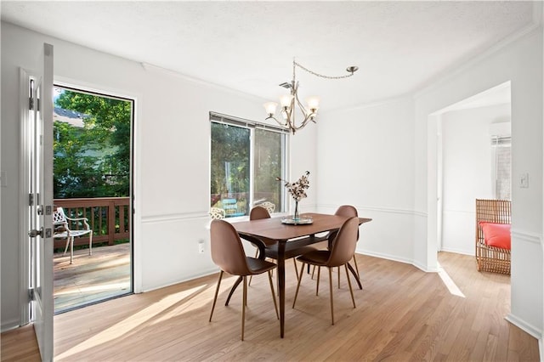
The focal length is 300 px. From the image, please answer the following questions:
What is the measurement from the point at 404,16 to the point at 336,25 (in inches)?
19.2

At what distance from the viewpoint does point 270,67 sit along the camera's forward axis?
3.23 m

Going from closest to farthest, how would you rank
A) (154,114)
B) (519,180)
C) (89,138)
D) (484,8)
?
(484,8), (519,180), (154,114), (89,138)

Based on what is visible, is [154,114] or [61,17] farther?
[154,114]

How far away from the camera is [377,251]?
4727 millimetres

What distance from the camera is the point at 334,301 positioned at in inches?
116

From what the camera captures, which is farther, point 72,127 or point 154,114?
point 72,127

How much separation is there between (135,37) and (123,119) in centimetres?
375

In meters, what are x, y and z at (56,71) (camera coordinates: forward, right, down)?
(2.61, -1.88, -0.95)

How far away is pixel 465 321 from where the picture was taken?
2518mm

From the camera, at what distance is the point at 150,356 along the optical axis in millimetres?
2031

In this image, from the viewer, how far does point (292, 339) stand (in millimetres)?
2254

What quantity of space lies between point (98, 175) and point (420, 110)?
555 cm

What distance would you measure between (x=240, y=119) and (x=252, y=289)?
7.55 ft

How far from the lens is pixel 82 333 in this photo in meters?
2.32

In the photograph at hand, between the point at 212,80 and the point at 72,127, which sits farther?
the point at 72,127

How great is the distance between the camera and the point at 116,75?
2.98 metres

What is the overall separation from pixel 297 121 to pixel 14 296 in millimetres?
4329

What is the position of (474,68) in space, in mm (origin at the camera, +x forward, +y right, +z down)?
(3053, 2066, -1148)

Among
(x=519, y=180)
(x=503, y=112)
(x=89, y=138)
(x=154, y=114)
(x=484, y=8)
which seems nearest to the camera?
(x=484, y=8)

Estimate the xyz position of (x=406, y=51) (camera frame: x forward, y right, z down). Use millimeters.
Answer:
(2814, 1266, -1218)

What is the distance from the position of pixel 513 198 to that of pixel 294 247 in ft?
6.48

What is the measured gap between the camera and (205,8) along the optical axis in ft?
6.95
